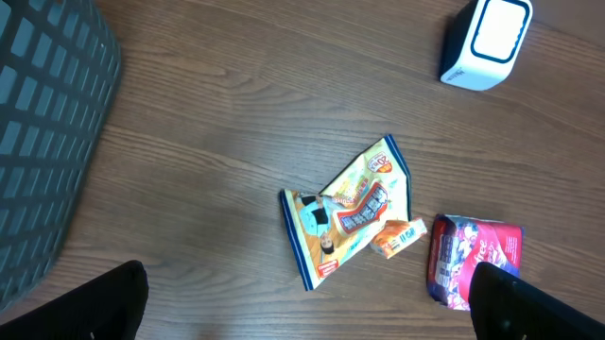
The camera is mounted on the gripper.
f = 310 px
### Looking at this photo, is the point at x=146, y=112 or the point at x=509, y=134 farther from where the picture was taken? Reply in plain English.
Looking at the point at x=146, y=112 and the point at x=509, y=134, the one further back is the point at x=509, y=134.

### Looking at this photo, is the point at x=553, y=229 or the point at x=189, y=200 farther from where the picture was taken? Reply in plain English.
Looking at the point at x=553, y=229 and the point at x=189, y=200, the one further back is the point at x=553, y=229.

### please estimate depth for the point at x=157, y=35
(Unit: inches) Roughly is fine. Reply in plain English.
Judging by eye, the point at x=157, y=35 is 17 inches from the camera.

